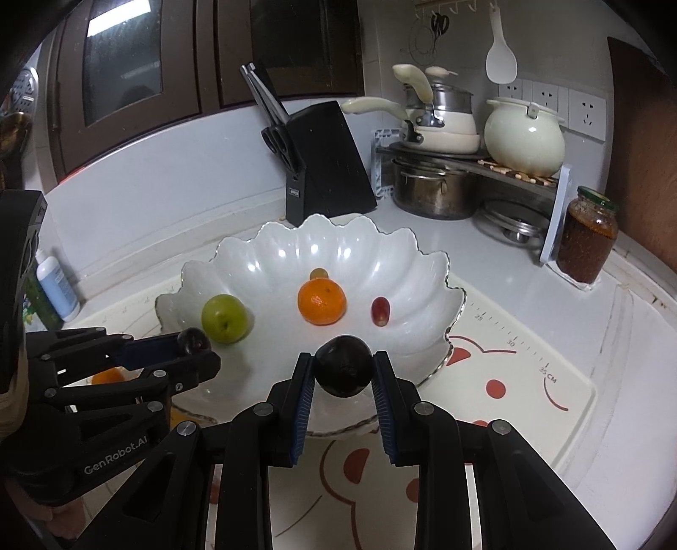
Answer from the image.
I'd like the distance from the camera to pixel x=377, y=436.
17.6 cm or so.
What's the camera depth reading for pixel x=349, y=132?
I'd say 39.9 cm.
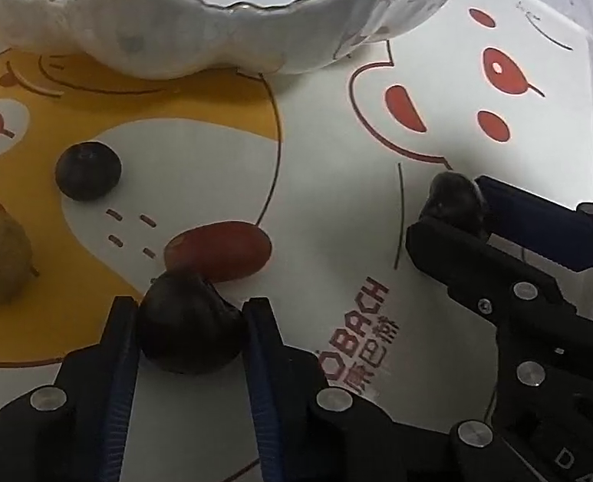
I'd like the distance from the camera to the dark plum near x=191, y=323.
10.8 cm or so.
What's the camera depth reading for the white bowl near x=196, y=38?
I'd say 12.2 cm.
